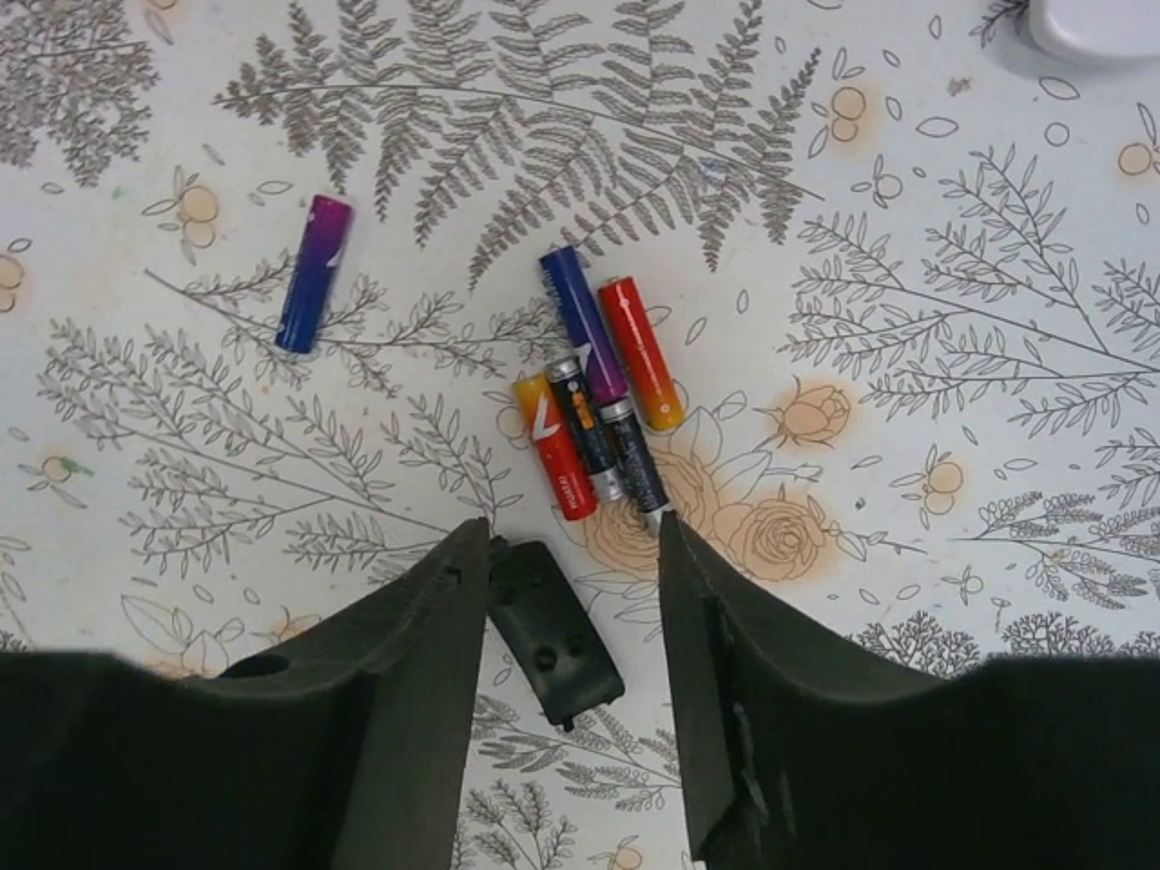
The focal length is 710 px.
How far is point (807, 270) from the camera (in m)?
0.196
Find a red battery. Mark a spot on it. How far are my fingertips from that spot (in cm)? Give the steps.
Where the fingertips would meet: pixel (574, 534), depth ≈ 14.9 cm
Red battery: pixel (557, 452), depth ≈ 20.0 cm
Ahead = object depth − fingertip depth = 20.0 − 14.9 = 5.1 cm
Right of the fingertips ≈ -0.5 cm
Down from the fingertips ≈ -1.7 cm
Total distance = √(ahead² + right² + down²) = √(5.1² + (-0.5)² + (-1.7)²) = 5.4 cm
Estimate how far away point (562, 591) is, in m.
0.216
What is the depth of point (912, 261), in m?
0.195
